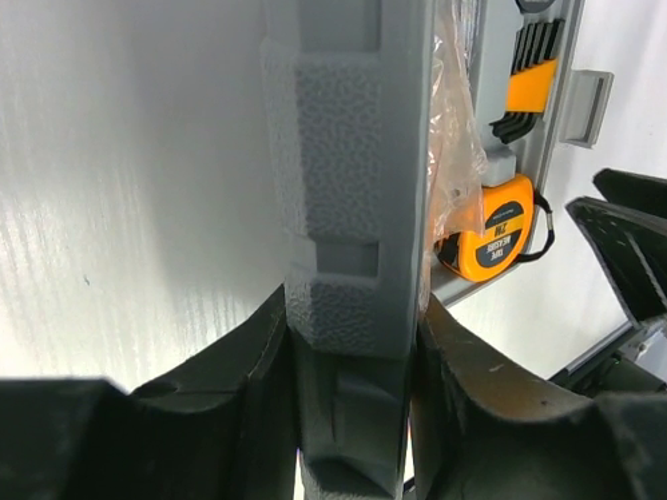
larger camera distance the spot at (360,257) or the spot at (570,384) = spot at (570,384)
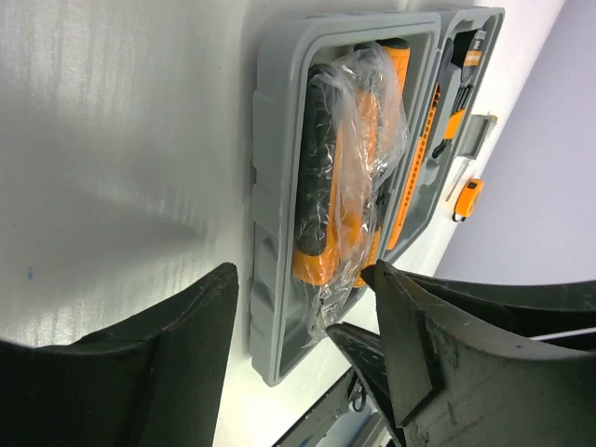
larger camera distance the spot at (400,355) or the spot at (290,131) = spot at (290,131)
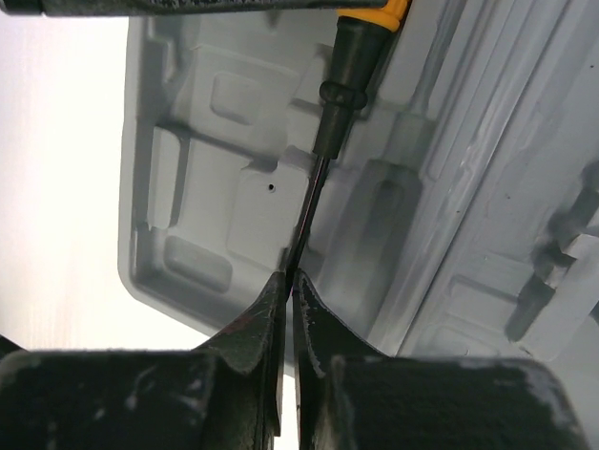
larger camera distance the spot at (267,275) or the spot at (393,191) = spot at (267,275)
